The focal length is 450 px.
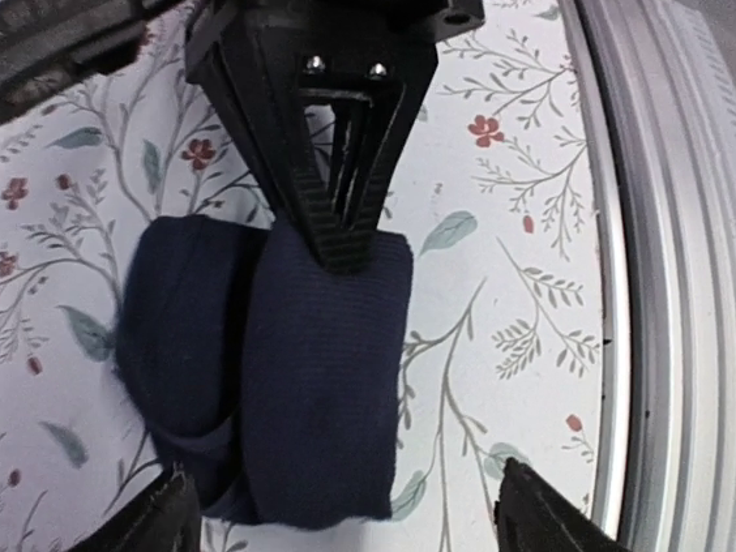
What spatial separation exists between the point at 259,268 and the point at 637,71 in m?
0.26

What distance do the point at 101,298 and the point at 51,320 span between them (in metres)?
0.03

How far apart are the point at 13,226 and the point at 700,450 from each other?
34.3cm

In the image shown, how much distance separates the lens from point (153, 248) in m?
0.15

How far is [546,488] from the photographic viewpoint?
0.260ft

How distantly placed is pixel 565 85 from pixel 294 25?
17.6cm

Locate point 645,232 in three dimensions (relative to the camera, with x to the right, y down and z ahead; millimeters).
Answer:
(146, -22, 202)

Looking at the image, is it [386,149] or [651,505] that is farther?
[651,505]

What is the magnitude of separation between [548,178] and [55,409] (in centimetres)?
23.7

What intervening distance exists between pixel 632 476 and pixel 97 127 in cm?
30.6

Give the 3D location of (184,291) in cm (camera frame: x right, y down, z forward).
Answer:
(-6.3, 0.6, 14.3)

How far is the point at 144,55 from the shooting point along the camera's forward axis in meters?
0.19

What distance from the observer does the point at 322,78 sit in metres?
0.12

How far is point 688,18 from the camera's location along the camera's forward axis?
0.26 metres

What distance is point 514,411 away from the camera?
0.535 ft

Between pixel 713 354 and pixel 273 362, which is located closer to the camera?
pixel 273 362

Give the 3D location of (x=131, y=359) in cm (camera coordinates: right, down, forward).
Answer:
(-8.3, 3.0, 14.0)

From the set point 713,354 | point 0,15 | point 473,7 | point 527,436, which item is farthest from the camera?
point 713,354

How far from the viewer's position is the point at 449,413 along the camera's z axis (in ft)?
0.53

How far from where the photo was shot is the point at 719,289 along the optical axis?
19.2cm

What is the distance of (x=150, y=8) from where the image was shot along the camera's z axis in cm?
9.4

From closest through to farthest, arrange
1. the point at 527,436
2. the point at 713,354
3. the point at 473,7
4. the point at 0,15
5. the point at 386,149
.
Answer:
the point at 0,15, the point at 473,7, the point at 386,149, the point at 527,436, the point at 713,354

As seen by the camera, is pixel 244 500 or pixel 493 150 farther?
pixel 493 150
